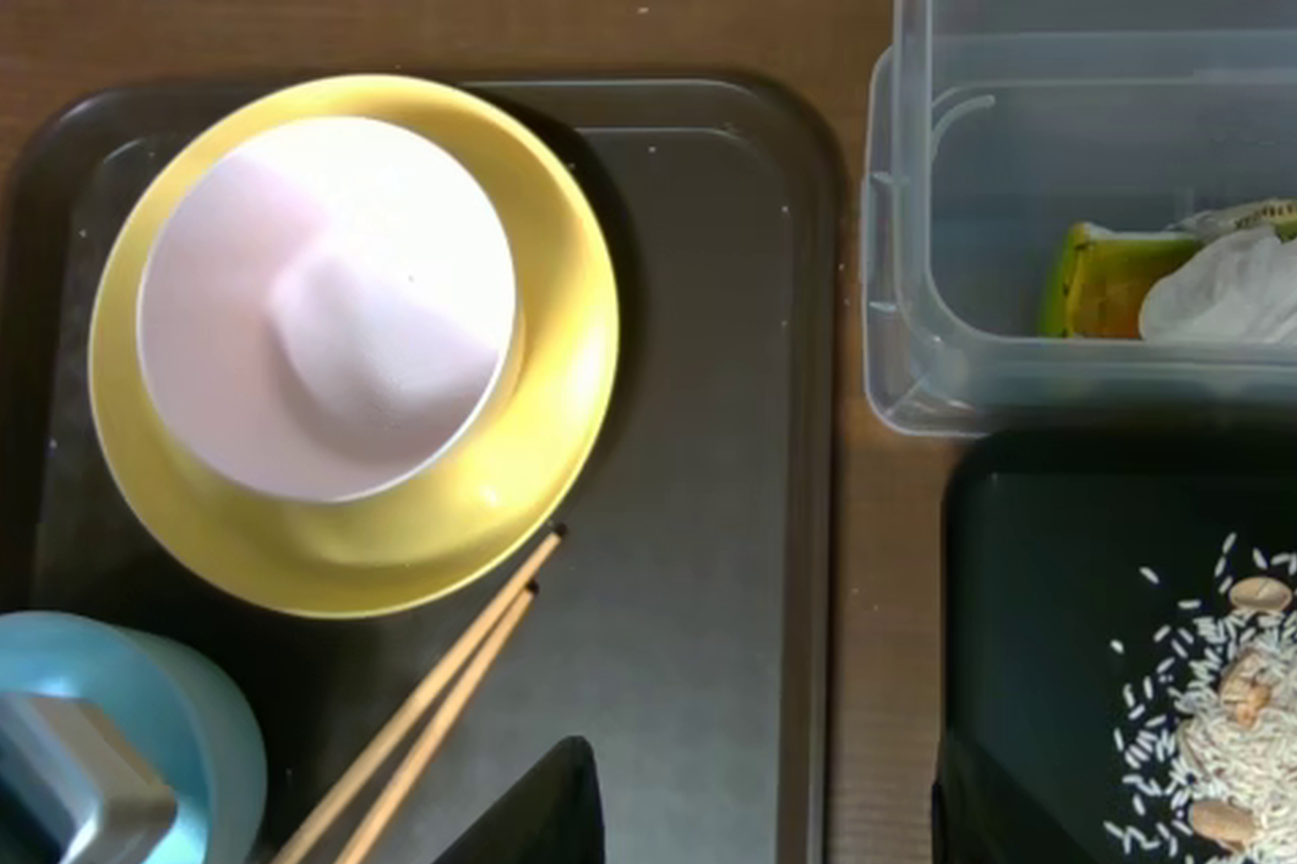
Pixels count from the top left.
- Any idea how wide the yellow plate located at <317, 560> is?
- 7.4in
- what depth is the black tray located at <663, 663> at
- 11.8in
